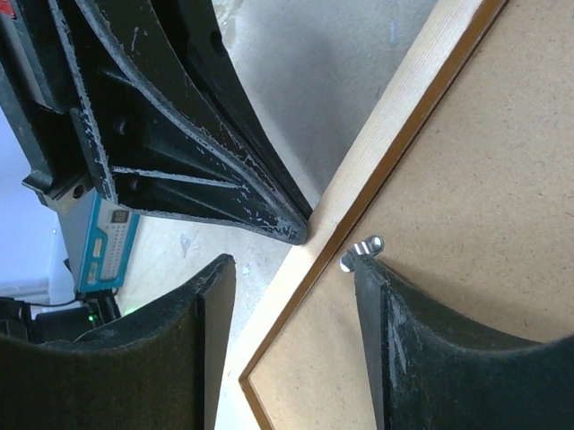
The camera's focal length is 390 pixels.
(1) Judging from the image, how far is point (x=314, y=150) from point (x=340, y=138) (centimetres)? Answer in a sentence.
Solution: I'd say 1.7 cm.
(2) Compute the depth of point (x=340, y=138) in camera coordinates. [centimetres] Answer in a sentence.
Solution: The camera is 17.6 cm from point (x=340, y=138).
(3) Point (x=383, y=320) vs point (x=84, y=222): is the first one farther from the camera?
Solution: no
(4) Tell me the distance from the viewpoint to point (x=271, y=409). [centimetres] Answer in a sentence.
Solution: It's 20.0 cm away.
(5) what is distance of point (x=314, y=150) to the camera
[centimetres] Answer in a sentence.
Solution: That's 18.9 cm.
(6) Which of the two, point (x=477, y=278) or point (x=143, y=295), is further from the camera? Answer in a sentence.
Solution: Point (x=143, y=295) is more distant.
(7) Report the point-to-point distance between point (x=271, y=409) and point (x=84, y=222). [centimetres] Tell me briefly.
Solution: Somewhere around 26.5 cm.
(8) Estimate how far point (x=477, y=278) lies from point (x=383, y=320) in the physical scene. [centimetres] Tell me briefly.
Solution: About 4.1 cm, straight-line.
